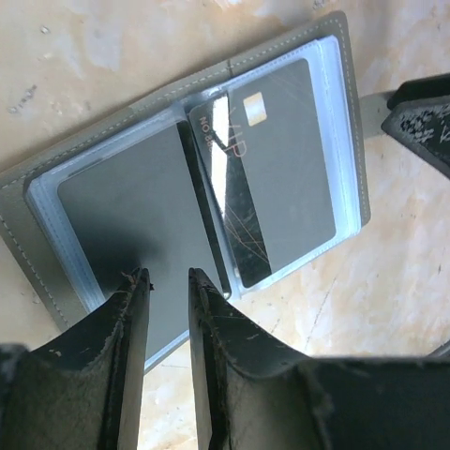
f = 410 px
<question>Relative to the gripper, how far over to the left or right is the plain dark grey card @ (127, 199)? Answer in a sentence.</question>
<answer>Compared with the fingertips, the plain dark grey card @ (127, 199) sits off to the side by 1.3 centimeters left.</answer>
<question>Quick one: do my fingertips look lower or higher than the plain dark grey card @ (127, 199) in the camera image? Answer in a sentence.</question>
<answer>The fingertips are lower in the camera image.</answer>
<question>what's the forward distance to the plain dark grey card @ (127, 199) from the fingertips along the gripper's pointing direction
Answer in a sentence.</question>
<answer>The along-axis distance from the fingertips to the plain dark grey card @ (127, 199) works out to 1.7 centimeters.</answer>
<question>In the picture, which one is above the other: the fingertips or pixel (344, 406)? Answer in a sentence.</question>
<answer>In the picture, the fingertips are above pixel (344, 406).</answer>
